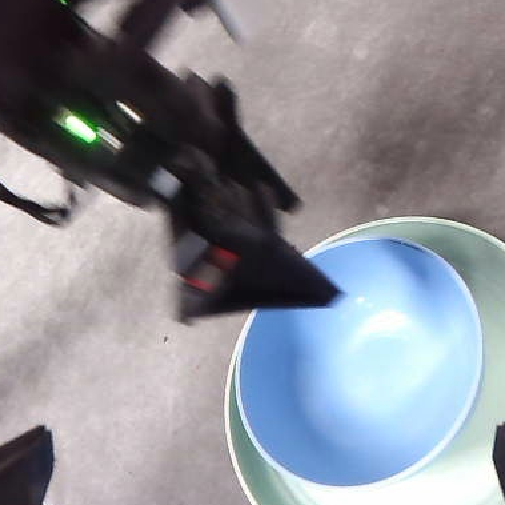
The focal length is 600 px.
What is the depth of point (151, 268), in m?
0.499
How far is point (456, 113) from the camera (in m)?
0.404
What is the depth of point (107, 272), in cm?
52.6
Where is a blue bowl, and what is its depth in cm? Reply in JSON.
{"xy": [356, 388], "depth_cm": 35.9}
